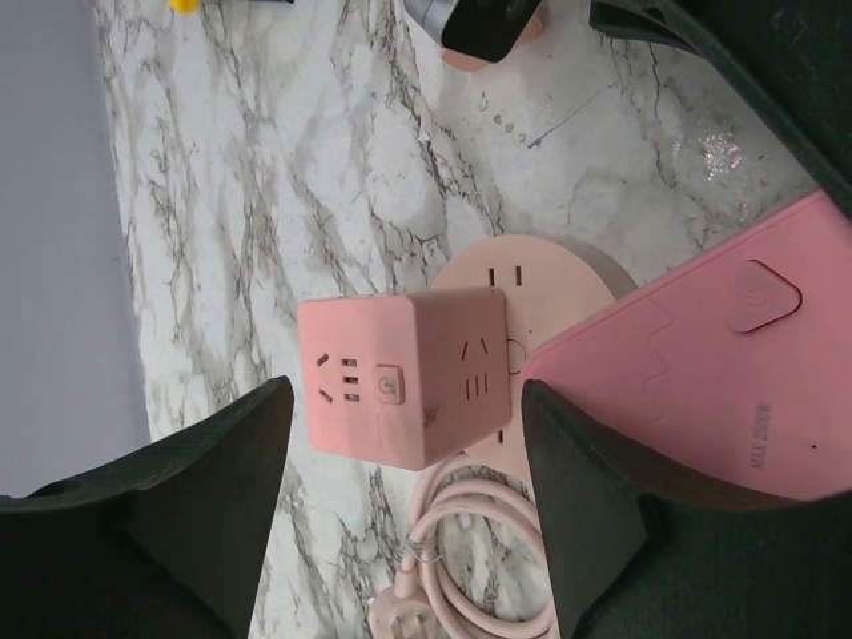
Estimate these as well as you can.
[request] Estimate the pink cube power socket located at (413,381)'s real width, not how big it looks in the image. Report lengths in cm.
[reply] For the pink cube power socket located at (413,381), the width is 5.7 centimeters.
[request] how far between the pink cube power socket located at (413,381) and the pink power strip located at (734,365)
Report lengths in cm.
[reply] The 3D distance between the pink cube power socket located at (413,381) and the pink power strip located at (734,365) comes to 9.1 centimeters.
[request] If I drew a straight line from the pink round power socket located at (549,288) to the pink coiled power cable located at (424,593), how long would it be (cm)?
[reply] The pink round power socket located at (549,288) and the pink coiled power cable located at (424,593) are 18.5 centimeters apart.
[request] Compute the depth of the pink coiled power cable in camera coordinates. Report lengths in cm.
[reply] The range from the camera to the pink coiled power cable is 28.1 centimeters.
